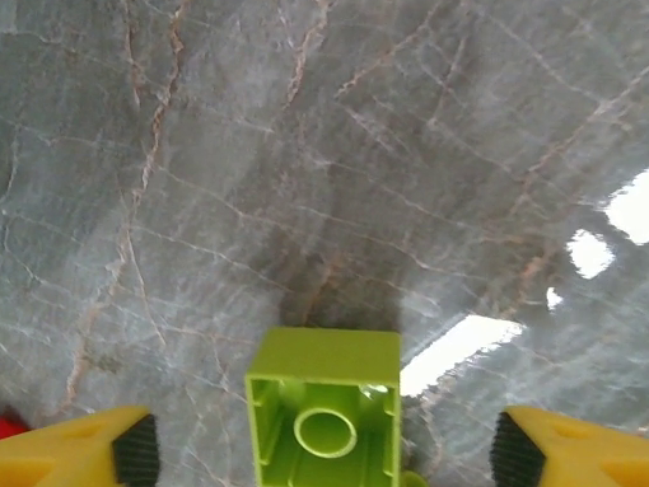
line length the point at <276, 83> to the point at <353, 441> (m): 0.08
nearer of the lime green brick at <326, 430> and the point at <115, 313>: lime green brick at <326, 430>
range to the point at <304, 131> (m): 0.11
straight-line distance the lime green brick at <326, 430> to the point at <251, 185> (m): 0.06
